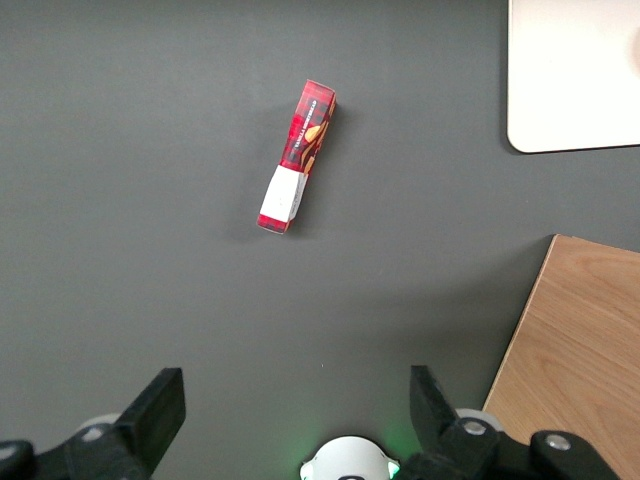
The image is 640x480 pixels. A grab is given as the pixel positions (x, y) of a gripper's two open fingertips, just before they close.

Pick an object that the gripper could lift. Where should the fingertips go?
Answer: [[277, 154], [313, 169]]

